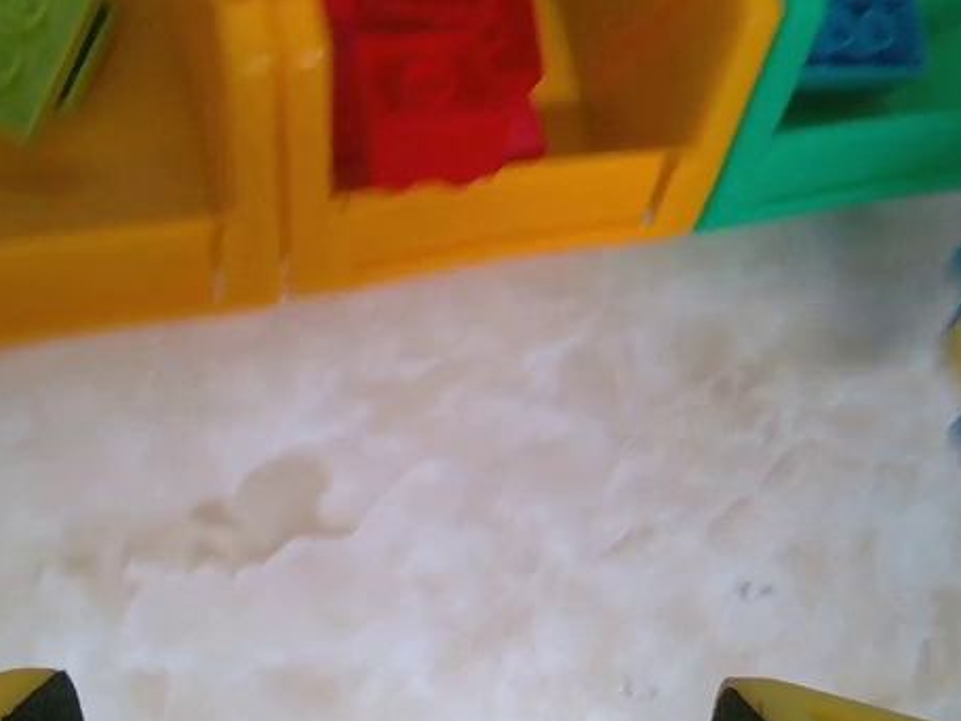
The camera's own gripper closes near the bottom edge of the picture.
<question>Is the light green lego near x=5, y=30 found on the right side of the jaws from the camera's view? Write 1 for yes and 0 for no.</question>
<answer>0</answer>
<question>how far left or right do the fingers have to go to be in line with the blue studded plastic brick near x=871, y=41</question>
<answer>right: 15.3cm</answer>
<question>Would a 7cm advance of the TCP along its approach vector fall short of the light green lego near x=5, y=30? Write 1 for yes and 0 for no.</question>
<answer>1</answer>
<question>Quick one: in the hand's frame, is the blue studded plastic brick near x=871, y=41 up or down from the tool line, and how far?</question>
<answer>up: 6.3cm</answer>
<question>Suppose you drive the end effector forward by 50cm. Would you still come up short of the blue studded plastic brick near x=871, y=41? Write 1 for yes and 0 for no.</question>
<answer>0</answer>
